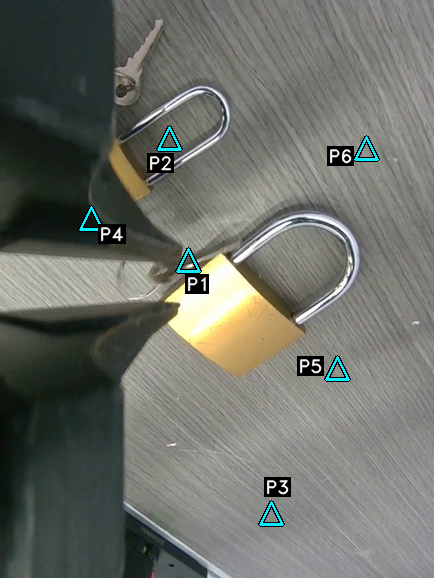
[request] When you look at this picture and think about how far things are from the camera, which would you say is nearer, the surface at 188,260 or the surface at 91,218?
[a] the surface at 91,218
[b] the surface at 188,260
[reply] a
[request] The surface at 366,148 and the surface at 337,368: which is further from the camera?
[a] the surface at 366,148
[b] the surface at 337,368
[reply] b
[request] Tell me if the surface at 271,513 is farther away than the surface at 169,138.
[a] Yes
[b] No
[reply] a
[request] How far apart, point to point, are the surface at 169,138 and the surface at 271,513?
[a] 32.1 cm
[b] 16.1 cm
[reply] a
